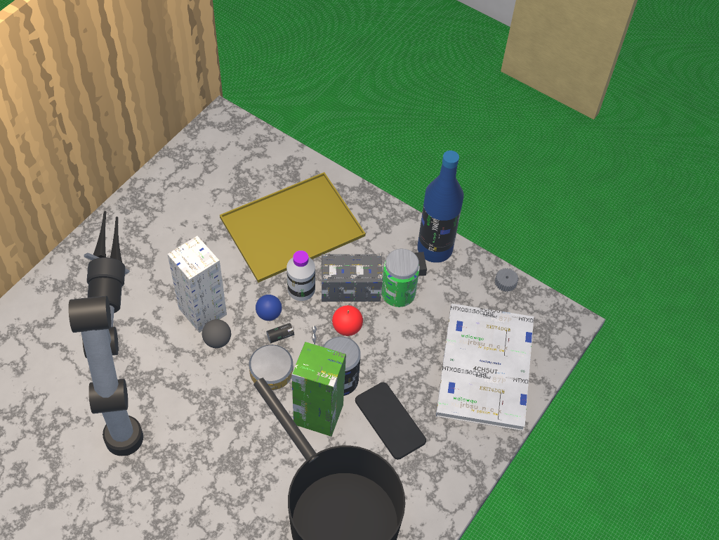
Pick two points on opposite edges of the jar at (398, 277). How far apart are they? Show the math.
Real size ≈ 6.7 cm
Edge pixels: (383, 275), (417, 280)
Size in pixels = √((417 − 383)² + (280 − 275)²) = 34 px
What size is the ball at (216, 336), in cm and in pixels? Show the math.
Real size ≈ 5.4 cm
Edge pixels: (216, 319), (216, 347)
Size in pixels = 347 − 319 = 28 px
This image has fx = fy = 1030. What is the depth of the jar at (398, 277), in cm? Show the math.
Distance from the camera = focal length × real size ÷ size in pixels = 1030 × 6.7 ÷ 34 = 203.0 cm
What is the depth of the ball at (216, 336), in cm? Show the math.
Distance from the camera = focal length × real size ÷ size in pixels = 1030 × 5.4 ÷ 28 = 198.6 cm
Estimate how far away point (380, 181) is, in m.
3.319
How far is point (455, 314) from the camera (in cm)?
207.2
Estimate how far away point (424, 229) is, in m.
2.091
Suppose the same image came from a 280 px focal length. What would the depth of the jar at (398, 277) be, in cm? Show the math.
Distance from the camera = focal length × real size ÷ size in pixels = 280 × 6.7 ÷ 34 = 55.2 cm
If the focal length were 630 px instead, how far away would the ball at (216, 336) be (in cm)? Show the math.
Distance from the camera = focal length × real size ÷ size in pixels = 630 × 5.4 ÷ 28 = 121.5 cm
